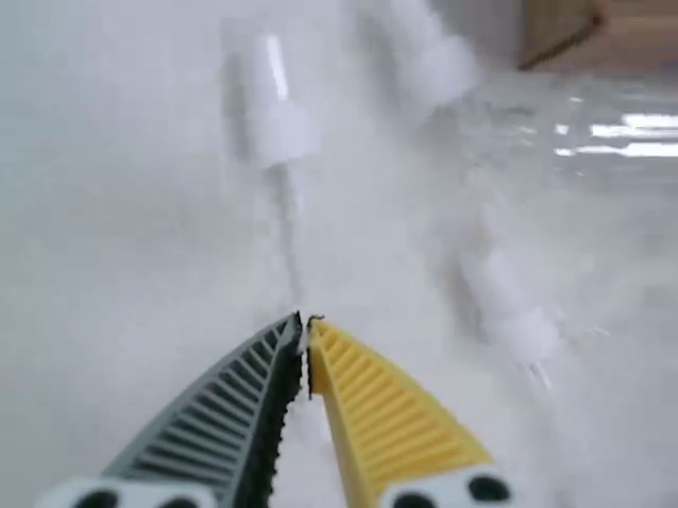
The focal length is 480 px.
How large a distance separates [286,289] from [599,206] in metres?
0.110

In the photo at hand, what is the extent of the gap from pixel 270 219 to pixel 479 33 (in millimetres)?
90

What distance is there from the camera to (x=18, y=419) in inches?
7.90

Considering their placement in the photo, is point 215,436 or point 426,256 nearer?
point 215,436

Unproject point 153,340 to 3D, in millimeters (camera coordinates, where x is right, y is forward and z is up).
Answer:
(-68, 185, -35)

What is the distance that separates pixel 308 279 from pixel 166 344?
6.1 centimetres

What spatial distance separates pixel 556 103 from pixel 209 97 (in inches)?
4.40

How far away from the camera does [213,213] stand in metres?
0.171

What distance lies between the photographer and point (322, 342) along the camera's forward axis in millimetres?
120

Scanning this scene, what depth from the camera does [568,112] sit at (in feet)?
0.500

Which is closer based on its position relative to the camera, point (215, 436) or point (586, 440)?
point (215, 436)

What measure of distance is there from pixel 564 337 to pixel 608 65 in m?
0.092

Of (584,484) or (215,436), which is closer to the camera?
(215,436)

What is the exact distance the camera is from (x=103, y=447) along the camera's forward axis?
201 millimetres

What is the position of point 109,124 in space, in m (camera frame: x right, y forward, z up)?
(-0.075, 0.165, 0.043)

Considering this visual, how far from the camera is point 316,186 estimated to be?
6.51 inches

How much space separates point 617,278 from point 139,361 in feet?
0.583

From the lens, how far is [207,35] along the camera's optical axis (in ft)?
0.512

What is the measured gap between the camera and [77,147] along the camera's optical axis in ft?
0.552

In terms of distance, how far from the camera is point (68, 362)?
191 mm

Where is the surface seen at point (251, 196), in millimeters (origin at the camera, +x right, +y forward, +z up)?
(-27, 168, 18)
